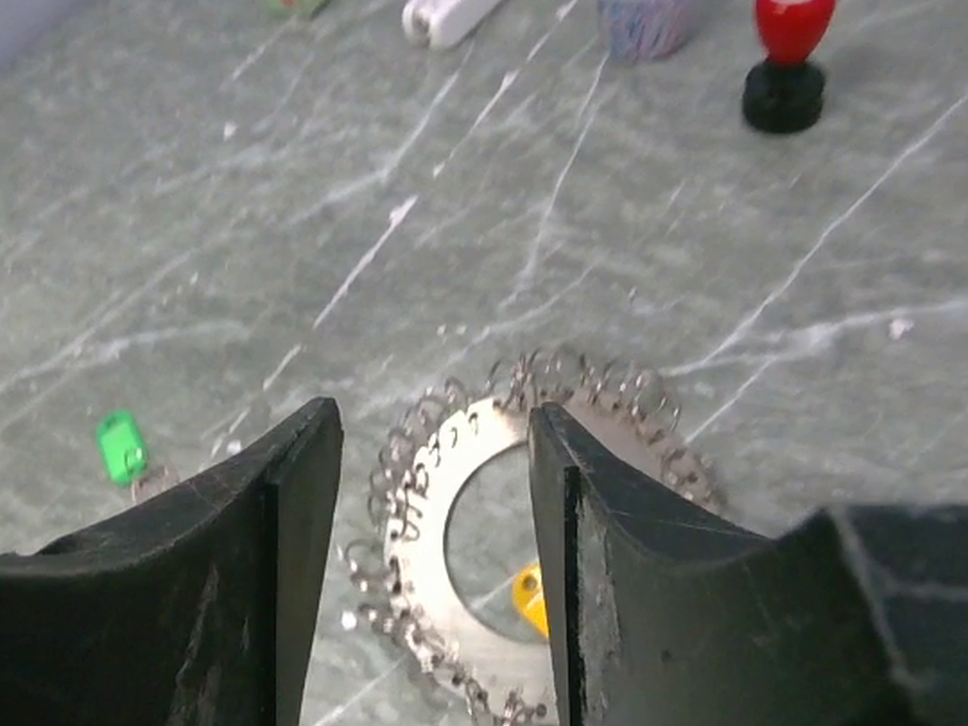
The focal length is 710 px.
Question: Reading the photo row by row from the top, which of the green key at column 119, row 436 or the white clip would you reach first?
Answer: the white clip

Question: For someone behind the camera facing the same way, is the green key at column 119, row 436 on their right-hand side?
Answer: no

Question: Which horizontal direction in the camera image points from the green key at column 119, row 436 toward the white clip: right or left?
Answer: right

Question: If a photographer sorted just the white clip and the yellow key at column 526, row 585 into near and far layers, would the yellow key at column 526, row 585 go in the background or the foreground?
Answer: the foreground

